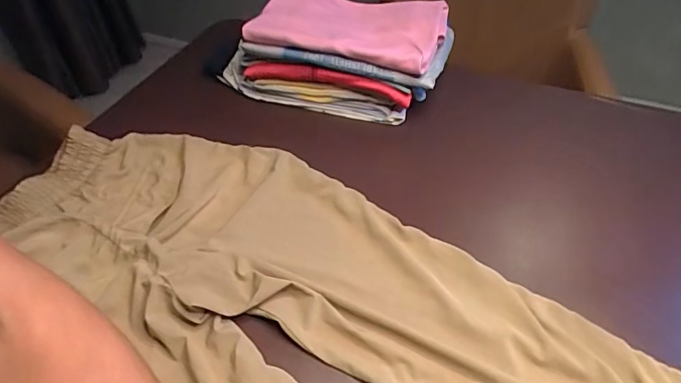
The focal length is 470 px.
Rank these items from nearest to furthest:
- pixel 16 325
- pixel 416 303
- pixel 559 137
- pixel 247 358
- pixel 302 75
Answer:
pixel 16 325 < pixel 247 358 < pixel 416 303 < pixel 302 75 < pixel 559 137

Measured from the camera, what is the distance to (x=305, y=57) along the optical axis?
708mm

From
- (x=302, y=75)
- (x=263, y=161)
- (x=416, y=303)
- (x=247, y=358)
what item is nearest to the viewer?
(x=247, y=358)

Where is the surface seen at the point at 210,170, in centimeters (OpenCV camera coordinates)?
(-18.0, -2.9, 66.1)

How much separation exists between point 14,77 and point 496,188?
3.443ft

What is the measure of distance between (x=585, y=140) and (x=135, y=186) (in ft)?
2.406

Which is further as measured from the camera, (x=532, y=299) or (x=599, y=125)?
(x=599, y=125)

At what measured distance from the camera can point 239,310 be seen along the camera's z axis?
49.9 centimetres

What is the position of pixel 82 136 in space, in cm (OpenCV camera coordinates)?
(-34.7, -7.4, 65.5)

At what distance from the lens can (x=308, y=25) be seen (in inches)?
28.62

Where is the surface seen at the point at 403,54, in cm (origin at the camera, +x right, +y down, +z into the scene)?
(9.3, -20.0, 67.4)

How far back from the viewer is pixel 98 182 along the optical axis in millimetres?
624

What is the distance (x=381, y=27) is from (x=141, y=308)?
1.765ft

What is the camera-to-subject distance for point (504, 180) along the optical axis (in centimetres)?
83.4

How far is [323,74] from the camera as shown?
716mm

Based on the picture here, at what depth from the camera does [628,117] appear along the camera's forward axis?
79.0 centimetres

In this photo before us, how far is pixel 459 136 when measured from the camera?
2.435 ft

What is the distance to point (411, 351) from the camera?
18.93 inches

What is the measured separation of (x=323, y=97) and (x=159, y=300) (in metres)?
0.398

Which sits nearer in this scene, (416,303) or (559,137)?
(416,303)

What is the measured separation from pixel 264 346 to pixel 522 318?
27.8 centimetres
